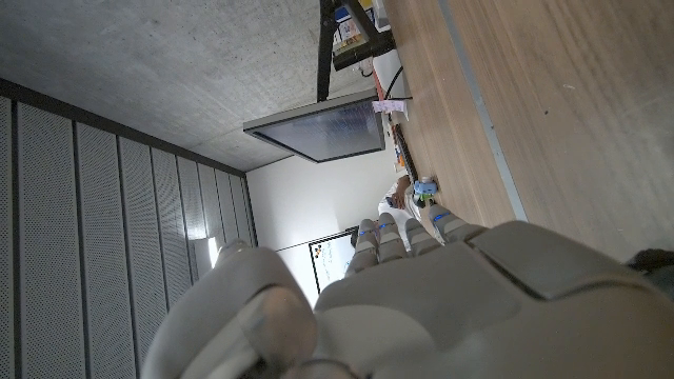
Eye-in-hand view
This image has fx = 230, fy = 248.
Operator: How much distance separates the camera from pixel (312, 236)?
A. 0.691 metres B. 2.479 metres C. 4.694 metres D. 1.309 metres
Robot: B
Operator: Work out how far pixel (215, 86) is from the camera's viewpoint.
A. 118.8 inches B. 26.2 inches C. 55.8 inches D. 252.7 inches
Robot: C
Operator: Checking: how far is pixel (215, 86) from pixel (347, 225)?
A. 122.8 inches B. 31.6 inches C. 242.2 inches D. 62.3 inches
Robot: D
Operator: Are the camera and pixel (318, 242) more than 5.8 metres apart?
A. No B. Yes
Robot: A
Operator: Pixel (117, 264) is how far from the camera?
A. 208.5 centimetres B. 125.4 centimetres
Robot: B
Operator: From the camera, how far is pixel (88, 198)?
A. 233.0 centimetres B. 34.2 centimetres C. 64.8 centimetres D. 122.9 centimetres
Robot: D
